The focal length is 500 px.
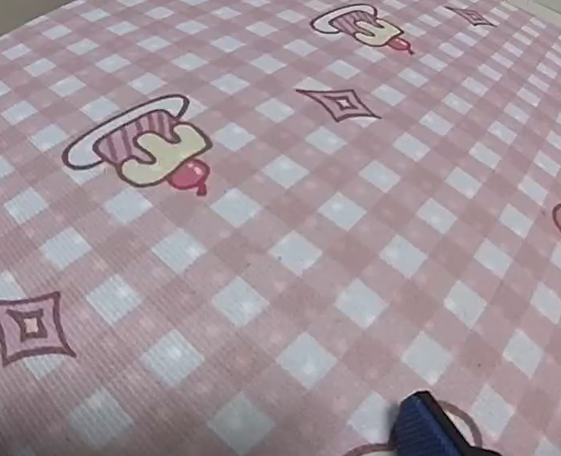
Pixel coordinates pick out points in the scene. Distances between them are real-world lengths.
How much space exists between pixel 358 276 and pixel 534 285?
0.210 feet

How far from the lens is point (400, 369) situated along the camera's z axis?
0.412 feet

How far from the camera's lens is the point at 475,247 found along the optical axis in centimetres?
15.7

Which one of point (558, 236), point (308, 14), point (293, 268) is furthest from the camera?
point (308, 14)

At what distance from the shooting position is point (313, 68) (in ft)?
0.697

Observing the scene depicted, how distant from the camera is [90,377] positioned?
112mm

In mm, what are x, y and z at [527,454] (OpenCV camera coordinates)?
(70, 59, 113)

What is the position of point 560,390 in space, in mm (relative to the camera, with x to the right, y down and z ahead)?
(87, 46, 127)

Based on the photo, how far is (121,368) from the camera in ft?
0.377

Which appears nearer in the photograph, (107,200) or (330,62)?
(107,200)

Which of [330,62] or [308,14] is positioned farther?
[308,14]

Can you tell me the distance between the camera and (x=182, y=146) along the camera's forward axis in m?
0.169

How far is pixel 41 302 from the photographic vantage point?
0.123 meters

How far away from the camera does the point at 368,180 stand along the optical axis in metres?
0.170

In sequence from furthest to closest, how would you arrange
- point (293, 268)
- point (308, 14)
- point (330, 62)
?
point (308, 14) → point (330, 62) → point (293, 268)

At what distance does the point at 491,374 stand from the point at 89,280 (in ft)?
0.382

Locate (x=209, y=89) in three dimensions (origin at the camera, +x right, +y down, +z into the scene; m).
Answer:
(-0.027, -0.056, 0.193)

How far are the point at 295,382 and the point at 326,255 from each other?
0.041 metres

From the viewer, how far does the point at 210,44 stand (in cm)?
21.7

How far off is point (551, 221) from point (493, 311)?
0.057 m

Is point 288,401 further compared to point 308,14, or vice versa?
point 308,14

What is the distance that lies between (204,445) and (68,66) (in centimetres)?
17.1

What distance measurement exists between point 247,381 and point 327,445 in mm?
25
